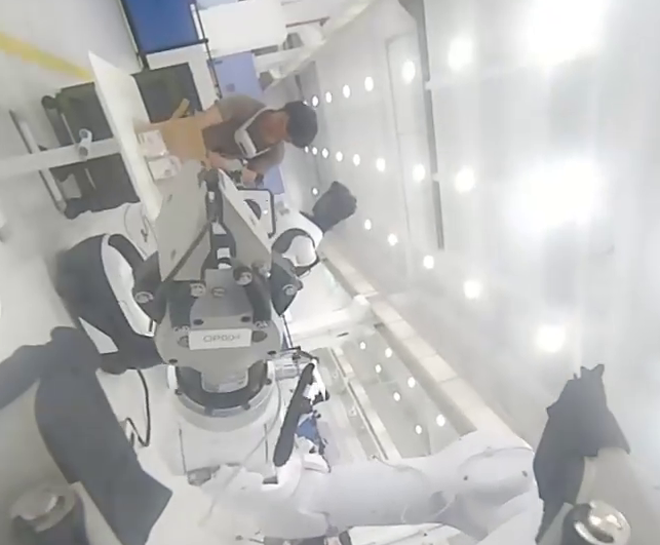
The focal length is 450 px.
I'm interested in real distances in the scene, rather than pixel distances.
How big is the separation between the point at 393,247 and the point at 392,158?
1.336 meters

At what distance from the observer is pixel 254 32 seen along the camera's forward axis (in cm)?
641.6

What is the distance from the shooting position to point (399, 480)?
53.8 centimetres

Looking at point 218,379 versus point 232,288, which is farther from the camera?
point 218,379

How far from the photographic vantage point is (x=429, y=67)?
6.428 meters

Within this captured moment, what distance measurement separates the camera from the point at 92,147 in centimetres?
203.9

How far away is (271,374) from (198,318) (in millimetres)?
75

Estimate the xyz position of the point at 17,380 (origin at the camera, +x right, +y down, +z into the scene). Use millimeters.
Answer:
(-59, 21, 86)

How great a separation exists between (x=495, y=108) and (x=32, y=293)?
5.006 metres

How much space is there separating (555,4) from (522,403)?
418.7 centimetres

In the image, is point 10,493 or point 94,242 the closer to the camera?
point 10,493

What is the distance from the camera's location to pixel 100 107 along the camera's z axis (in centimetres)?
318.1

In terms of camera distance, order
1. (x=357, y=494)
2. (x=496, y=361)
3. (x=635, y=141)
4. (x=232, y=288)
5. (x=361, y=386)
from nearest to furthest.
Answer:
(x=232, y=288) → (x=357, y=494) → (x=635, y=141) → (x=496, y=361) → (x=361, y=386)

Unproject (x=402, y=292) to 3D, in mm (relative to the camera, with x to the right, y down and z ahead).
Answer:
(1218, 408, 7587)

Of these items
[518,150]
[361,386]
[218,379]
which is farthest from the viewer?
[361,386]

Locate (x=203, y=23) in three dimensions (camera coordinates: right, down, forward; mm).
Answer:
(-1482, -2823, 6176)

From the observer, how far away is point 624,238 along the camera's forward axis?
4224mm

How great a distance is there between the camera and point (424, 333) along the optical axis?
7014 millimetres

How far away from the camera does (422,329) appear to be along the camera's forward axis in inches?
277.81

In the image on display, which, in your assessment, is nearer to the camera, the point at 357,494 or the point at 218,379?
the point at 218,379

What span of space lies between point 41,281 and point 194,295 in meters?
2.297

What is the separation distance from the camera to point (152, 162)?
2198 millimetres

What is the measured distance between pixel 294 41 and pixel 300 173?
66.72 inches
